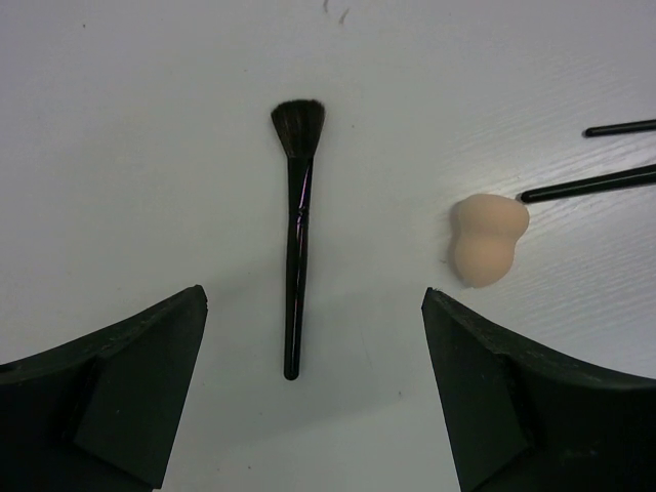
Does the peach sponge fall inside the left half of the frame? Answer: no
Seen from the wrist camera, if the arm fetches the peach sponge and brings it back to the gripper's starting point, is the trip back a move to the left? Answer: yes
